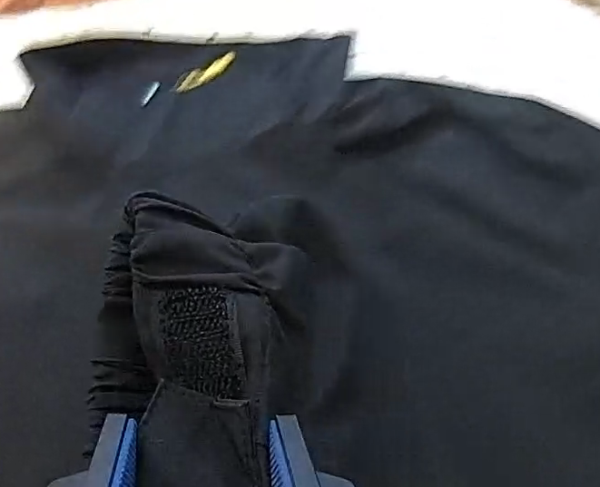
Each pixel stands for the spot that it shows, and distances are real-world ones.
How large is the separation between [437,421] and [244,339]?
13.6 centimetres

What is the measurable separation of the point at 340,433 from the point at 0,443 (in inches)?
6.38

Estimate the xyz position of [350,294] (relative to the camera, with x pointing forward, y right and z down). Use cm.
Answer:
(28.0, 2.6, 2.5)

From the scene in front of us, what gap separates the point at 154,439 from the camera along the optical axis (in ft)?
0.382

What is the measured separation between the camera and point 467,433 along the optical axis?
228 millimetres

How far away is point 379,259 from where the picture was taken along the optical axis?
29.7 cm

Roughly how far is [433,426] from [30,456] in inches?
7.29

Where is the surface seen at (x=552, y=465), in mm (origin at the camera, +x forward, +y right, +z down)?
(210, 112, 90)

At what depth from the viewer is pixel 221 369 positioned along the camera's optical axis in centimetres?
12.9

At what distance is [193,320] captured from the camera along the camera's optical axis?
0.136 metres

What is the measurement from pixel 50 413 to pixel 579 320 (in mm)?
271

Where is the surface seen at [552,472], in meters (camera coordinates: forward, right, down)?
(0.208, 0.111, 0.092)

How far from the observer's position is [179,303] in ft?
0.452

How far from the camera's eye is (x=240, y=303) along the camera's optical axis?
0.458 feet

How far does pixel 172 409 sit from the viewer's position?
12.2cm

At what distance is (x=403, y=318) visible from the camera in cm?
27.5

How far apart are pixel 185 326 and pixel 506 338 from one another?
18.6 cm
